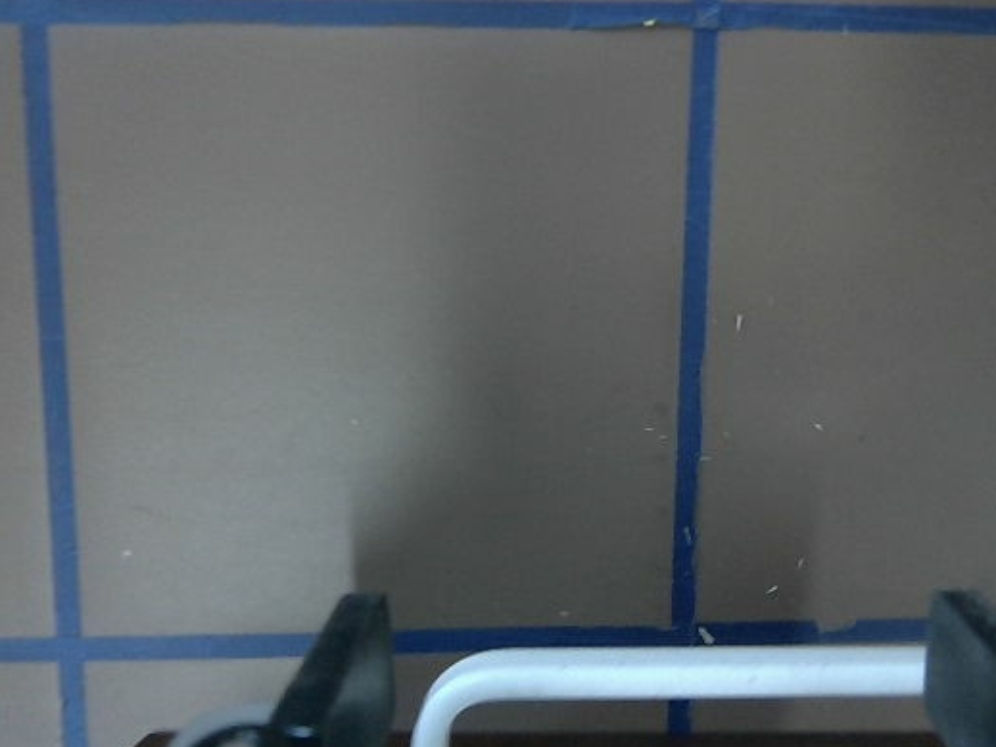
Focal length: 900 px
How close are the fingertips to the handle at (734,671), distance-wise in centimetres? A rough figure will do. 6
